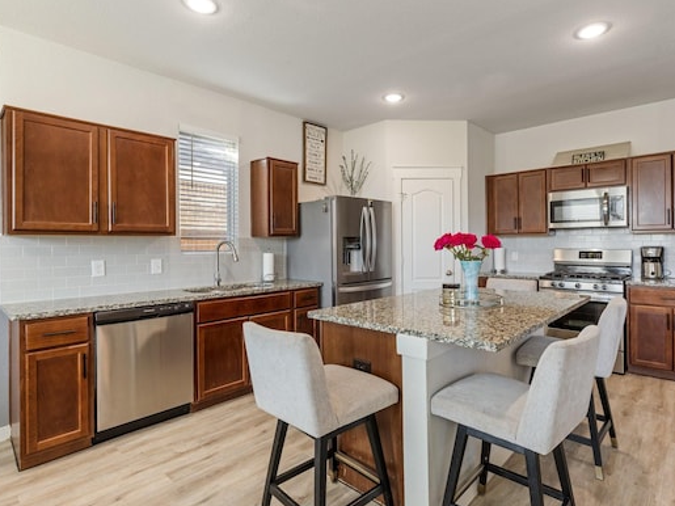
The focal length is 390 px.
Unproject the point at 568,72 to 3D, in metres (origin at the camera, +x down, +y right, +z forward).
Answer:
(-1.53, 1.96, 3.21)

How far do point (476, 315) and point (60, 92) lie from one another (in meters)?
3.24

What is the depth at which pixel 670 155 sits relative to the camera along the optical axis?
3556mm

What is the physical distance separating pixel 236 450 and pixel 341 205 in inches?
88.2

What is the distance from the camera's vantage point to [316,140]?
4.67m

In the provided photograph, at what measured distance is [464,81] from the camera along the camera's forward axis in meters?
3.44

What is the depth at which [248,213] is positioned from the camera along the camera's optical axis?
4.02 metres

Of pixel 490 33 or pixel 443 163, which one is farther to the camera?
pixel 443 163

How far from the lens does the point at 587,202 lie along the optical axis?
4075 millimetres

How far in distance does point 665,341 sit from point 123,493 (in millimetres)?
4302

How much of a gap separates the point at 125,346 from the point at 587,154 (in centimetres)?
479

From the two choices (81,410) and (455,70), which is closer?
(81,410)

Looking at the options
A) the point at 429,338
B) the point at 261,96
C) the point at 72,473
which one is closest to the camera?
the point at 429,338

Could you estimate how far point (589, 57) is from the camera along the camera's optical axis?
115 inches

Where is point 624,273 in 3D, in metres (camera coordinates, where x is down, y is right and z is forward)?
(0.22, 3.05, 3.99)

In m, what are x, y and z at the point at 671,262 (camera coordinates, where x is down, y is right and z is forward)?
(0.10, 3.41, 3.80)

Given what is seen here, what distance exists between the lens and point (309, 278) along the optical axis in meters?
4.04

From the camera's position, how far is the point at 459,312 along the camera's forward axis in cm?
205

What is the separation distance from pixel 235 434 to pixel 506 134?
4.68 metres

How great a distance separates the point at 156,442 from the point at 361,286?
2.16 m

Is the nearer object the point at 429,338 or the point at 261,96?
the point at 429,338

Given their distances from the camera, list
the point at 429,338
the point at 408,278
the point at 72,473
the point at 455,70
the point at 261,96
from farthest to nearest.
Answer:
the point at 408,278 → the point at 261,96 → the point at 455,70 → the point at 72,473 → the point at 429,338

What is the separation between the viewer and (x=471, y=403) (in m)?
1.55
